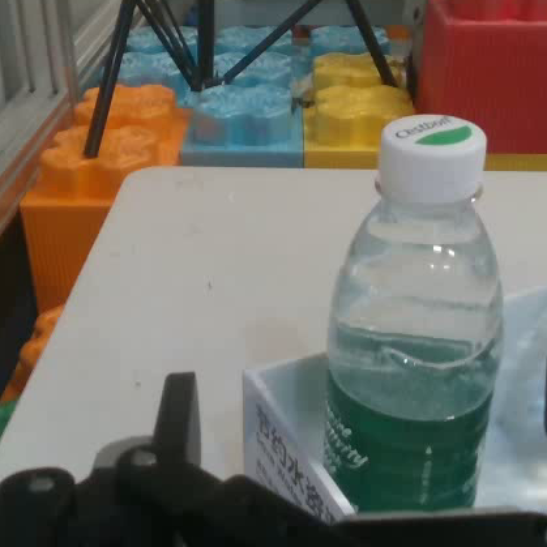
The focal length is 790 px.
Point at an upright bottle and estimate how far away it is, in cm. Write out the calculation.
Position in the image: (414, 372)
Edge pixels: (330, 309), (502, 321)
Size in pixels = √((502 - 330)² + (321 - 309)²) = 172 px
True size ≈ 5.7 cm
Depth = focal length · true size / size in pixels = 790 · 5.7 / 172 = 26.2 cm
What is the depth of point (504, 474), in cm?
36.8
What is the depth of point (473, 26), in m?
0.85
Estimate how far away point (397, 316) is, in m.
0.25
